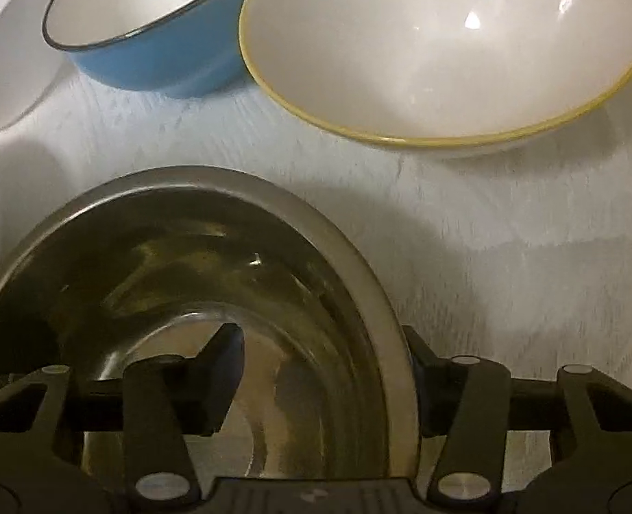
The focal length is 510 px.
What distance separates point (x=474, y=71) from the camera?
8.6 inches or so.
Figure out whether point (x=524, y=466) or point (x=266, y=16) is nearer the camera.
Point (x=524, y=466), it seems.
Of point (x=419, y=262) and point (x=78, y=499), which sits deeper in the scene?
I'd go with point (x=419, y=262).
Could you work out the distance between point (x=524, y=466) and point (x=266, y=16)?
Estimated: 7.2 inches.
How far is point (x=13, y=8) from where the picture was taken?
Around 10.0 inches.
